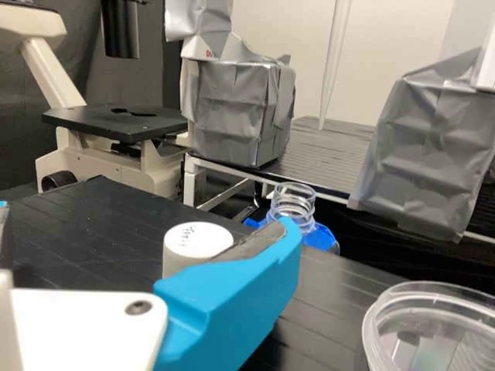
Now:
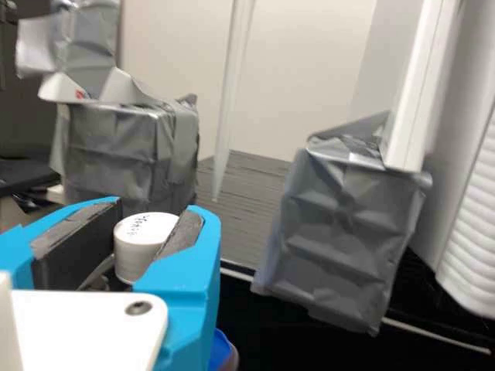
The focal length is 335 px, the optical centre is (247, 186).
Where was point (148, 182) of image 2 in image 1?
[260, 122]
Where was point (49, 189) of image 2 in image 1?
[178, 135]
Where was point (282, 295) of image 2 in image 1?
[375, 209]
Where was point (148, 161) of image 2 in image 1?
[260, 105]
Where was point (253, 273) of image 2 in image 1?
[347, 197]
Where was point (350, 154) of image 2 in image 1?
[444, 81]
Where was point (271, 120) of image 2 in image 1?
[351, 85]
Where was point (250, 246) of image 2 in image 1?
[341, 179]
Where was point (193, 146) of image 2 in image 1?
[291, 97]
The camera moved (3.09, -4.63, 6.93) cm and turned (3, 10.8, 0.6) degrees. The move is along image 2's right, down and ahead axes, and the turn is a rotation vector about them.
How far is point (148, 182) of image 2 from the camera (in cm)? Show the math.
Match in image 1: (260, 122)
Lens distortion: small
Without the rotation = (260, 122) rotated by (-3, -10.8, -0.6) degrees = (196, 140)
Parallax in x = 196 - 148 = 48 px
Pixels from centre = 196 - 247 = -51 px
Depth = (focal length · move right - pixels from centre · move ahead) / parallax = (335 · 3.09 - (-51) · 6.93) / 48 = (1035.15 - (-353.43)) / 48 = 1388.58 / 48 = 28.9 cm
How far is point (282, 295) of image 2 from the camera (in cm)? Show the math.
Match in image 1: (375, 209)
Lens distortion: small
Without the rotation = (375, 209) rotated by (-3, -10.8, -0.6) degrees = (307, 224)
Parallax in y = 224 - 295 = -71 px
Pixels from centre = 224 - 186 = 38 px
Depth = (focal length · move down - pixels from centre · move ahead) / parallax = (335 · (-4.63) - 38 · 6.93) / (-71) = (-1551.05 - 263.34) / (-71) = -1814.39 / (-71) = 25.6 cm
